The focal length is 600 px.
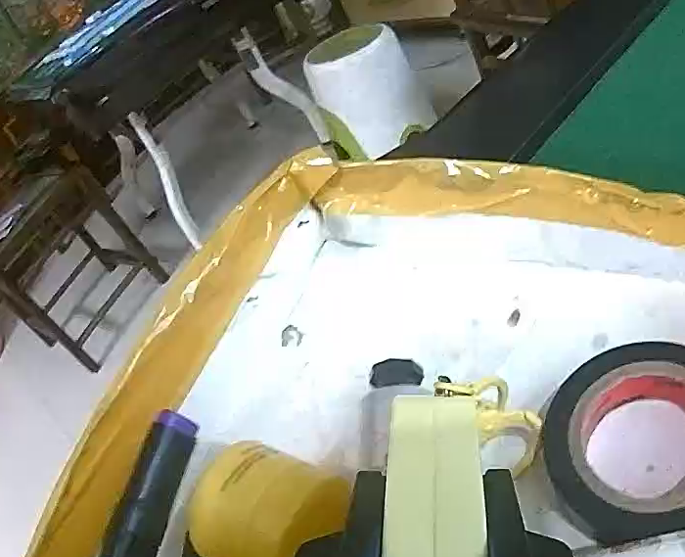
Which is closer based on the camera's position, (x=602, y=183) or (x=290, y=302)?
(x=602, y=183)

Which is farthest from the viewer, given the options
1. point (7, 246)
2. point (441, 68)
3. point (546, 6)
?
point (441, 68)

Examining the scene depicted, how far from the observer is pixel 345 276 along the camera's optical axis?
23.3cm

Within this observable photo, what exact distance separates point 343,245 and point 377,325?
4.5 centimetres

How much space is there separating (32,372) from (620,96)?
1939 millimetres

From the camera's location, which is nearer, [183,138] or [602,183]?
[602,183]

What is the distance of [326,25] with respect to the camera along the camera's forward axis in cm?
249.7

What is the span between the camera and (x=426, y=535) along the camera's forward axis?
3.62 inches

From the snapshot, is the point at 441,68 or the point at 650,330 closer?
the point at 650,330

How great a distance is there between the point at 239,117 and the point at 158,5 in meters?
1.03

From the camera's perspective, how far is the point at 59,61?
1.39 metres

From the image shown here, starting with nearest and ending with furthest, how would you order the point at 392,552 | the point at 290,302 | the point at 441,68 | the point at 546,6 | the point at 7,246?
the point at 392,552 < the point at 290,302 < the point at 546,6 < the point at 7,246 < the point at 441,68

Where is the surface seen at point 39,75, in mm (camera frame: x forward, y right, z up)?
(1425, -826, 557)

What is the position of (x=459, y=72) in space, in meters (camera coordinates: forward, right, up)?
(1.927, 0.375, 0.697)

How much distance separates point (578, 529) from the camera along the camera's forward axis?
0.450 feet

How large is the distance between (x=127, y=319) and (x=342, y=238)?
159.3 cm

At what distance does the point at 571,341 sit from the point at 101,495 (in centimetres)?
15.7

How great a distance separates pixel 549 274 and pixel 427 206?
0.166ft

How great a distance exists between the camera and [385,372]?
0.18 m

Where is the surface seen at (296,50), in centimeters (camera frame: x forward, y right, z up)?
(245.8, -21.6, 97.5)

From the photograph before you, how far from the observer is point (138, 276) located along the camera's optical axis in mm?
1826

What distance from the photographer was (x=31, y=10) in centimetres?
224.6

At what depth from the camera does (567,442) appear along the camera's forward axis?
147 millimetres
